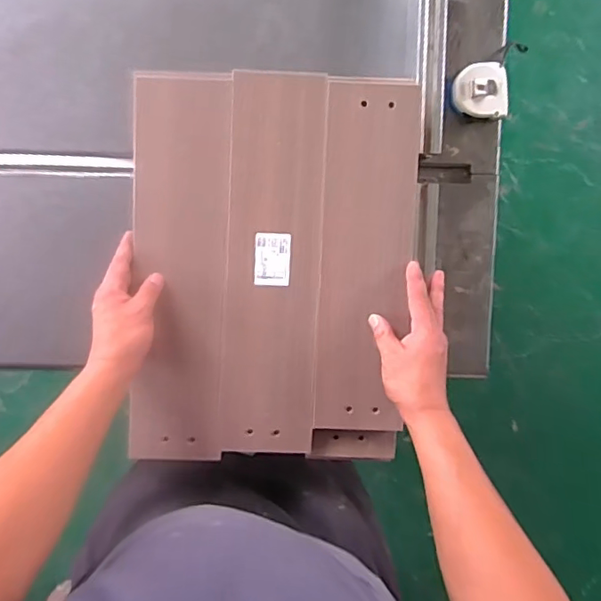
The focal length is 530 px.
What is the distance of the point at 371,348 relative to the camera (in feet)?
2.176

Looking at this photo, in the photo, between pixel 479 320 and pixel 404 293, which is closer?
pixel 404 293

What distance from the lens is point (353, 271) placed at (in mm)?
644

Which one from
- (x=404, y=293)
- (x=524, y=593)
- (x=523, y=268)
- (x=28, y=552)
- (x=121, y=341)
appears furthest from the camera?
(x=523, y=268)

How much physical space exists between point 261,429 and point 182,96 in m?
0.407

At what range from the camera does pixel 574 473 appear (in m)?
1.945

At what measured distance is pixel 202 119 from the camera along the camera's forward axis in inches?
23.45

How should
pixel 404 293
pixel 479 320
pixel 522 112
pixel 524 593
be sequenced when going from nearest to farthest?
pixel 524 593 < pixel 404 293 < pixel 479 320 < pixel 522 112

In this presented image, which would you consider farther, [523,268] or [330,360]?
[523,268]

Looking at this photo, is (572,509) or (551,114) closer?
(551,114)

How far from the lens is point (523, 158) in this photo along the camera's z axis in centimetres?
167.9

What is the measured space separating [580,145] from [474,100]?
1.335 m

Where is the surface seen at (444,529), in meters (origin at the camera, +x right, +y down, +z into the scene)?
(0.137, 0.218, 0.536)

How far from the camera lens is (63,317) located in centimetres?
73.4

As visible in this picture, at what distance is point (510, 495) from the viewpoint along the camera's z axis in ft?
6.172

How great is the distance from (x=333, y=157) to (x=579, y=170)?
58.84 inches

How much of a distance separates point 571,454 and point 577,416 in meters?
0.135

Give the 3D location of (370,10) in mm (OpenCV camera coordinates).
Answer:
(92, -386, 678)

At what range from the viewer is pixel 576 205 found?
1806 mm

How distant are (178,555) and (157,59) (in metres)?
0.580

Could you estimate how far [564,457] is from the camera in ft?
6.401

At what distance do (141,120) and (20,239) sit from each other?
26.0 cm

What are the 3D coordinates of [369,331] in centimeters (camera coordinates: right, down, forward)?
(8.2, 3.5, 65.6)
